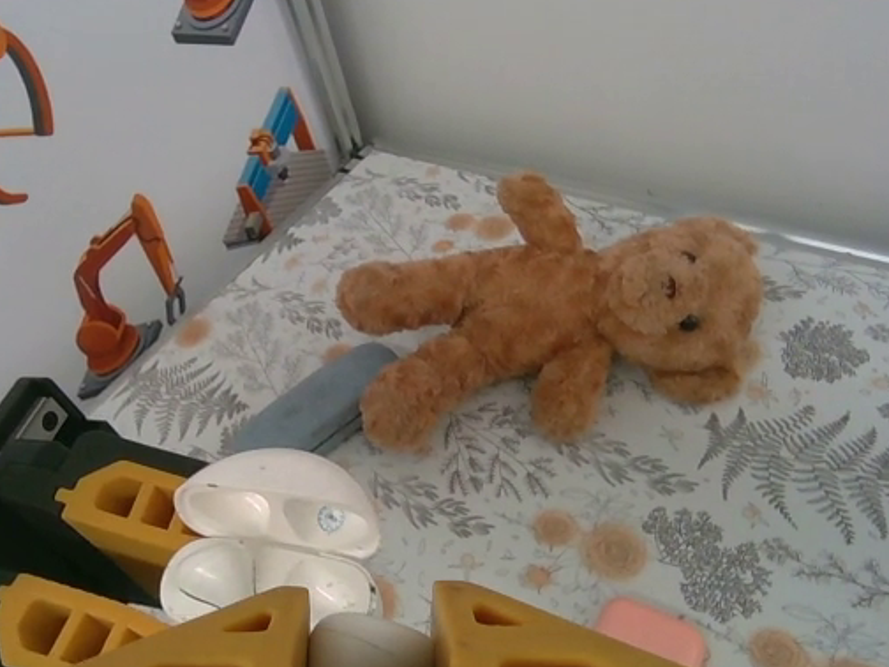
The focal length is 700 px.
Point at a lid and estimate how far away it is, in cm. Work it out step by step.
Position in the image: (288, 496)
Edges: (184, 483), (372, 511)
Size in pixels = sqrt((372 - 184)^2 + (511 - 483)^2) = 190 px
Actual size ≈ 4.3 cm
Distance from the camera = focal length * actual size / size in pixels = 700 * 4.3 / 190 = 15.8 cm
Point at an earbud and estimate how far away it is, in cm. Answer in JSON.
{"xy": [371, 660], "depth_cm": 9.1}
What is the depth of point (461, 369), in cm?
54.1
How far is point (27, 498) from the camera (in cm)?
17.3
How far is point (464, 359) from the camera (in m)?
0.541
